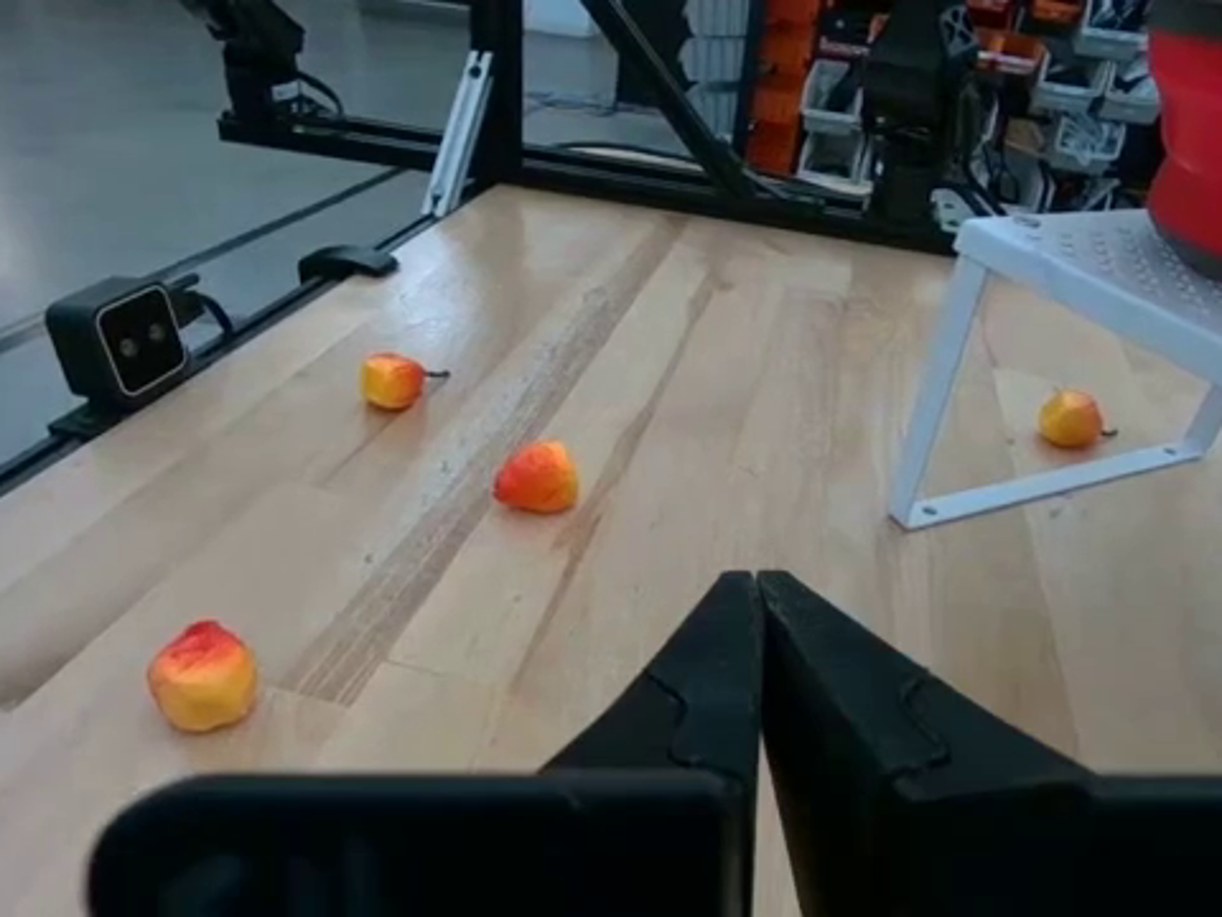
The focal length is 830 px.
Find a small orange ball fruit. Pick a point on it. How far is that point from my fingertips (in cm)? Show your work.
Where the fingertips would meet: at (750, 606), depth ~ 10.9 cm
Small orange ball fruit: at (533, 485), depth ~ 34.6 cm
Forward = object depth - fingertip depth = 34.6 - 10.9 = 23.7 cm
Right of the fingertips ~ -6.8 cm
Down from the fingertips ~ -1.1 cm
Straight-line distance = sqrt(forward**2 + right**2 + down**2) = sqrt(23.7**2 + (-6.8)**2 + (-1.1)**2) = 24.7 cm
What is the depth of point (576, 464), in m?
0.386
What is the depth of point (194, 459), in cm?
36.2
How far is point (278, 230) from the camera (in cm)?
290.4
